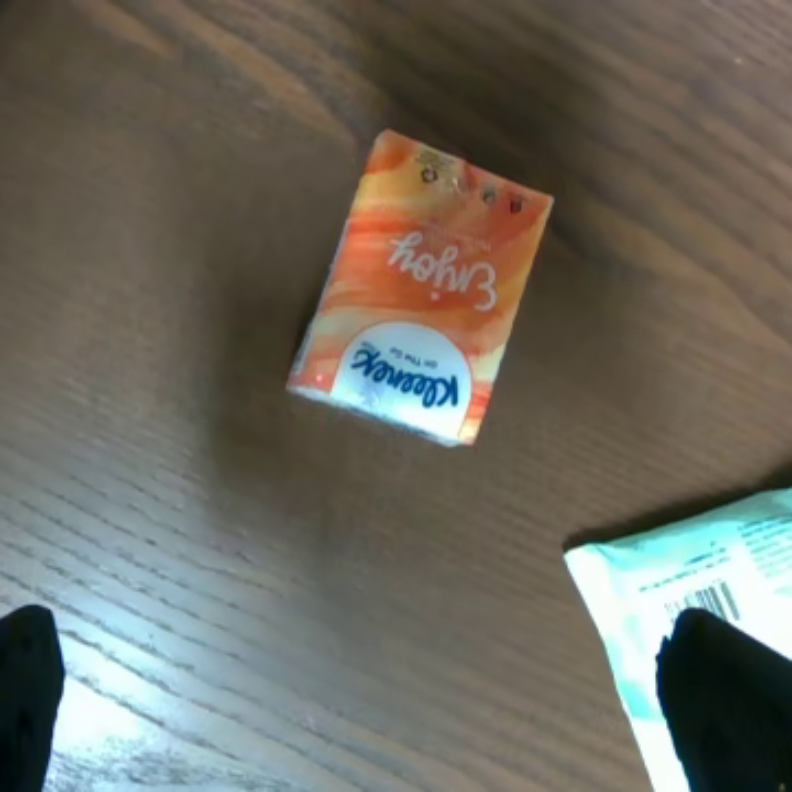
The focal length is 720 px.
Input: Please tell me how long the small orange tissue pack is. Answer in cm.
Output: 7.4 cm
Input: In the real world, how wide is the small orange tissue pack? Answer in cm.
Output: 5.1 cm
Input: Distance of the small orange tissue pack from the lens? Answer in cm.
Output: 19.3 cm
